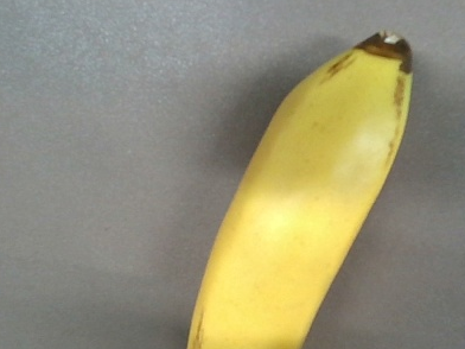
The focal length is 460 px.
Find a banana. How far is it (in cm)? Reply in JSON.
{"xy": [318, 167], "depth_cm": 11.8}
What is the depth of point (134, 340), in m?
0.176
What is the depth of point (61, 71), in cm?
14.7
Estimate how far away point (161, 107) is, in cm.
14.9
